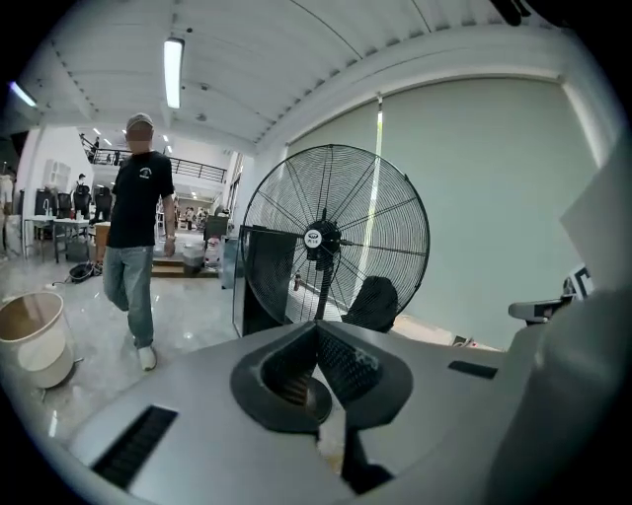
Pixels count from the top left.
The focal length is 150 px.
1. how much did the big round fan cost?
Can't tell the fan's price from a photo.
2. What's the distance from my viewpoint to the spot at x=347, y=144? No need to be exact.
1.3 meters
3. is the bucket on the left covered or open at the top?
It's open at the top.
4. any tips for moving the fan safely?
Unplug it first, keep fingers outside the cage.
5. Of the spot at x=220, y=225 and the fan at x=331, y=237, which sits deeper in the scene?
the spot at x=220, y=225
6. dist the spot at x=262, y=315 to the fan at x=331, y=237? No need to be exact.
1.0 meters
